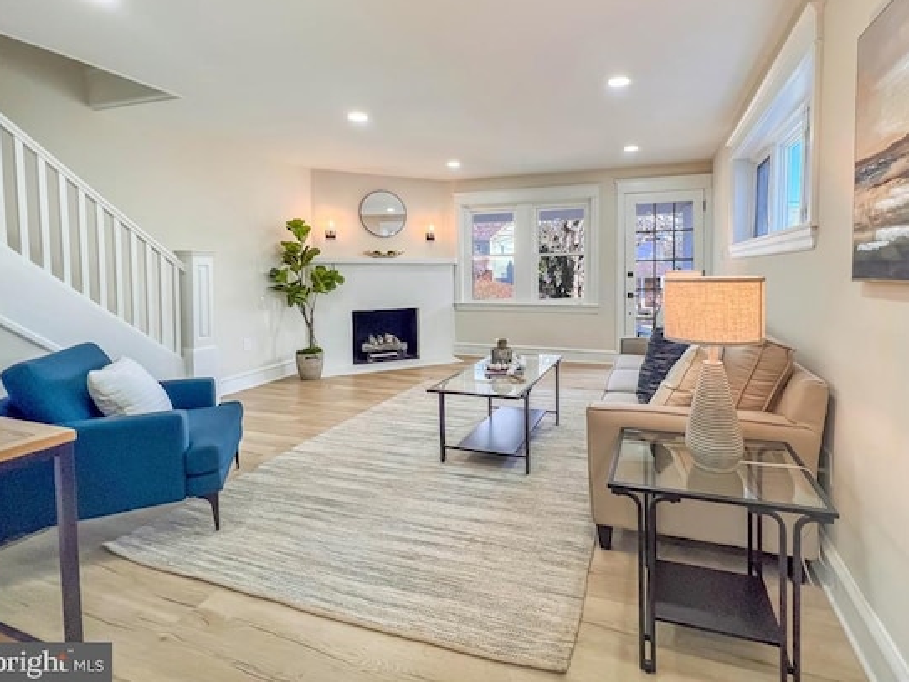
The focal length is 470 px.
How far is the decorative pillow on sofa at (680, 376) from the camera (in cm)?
211.9
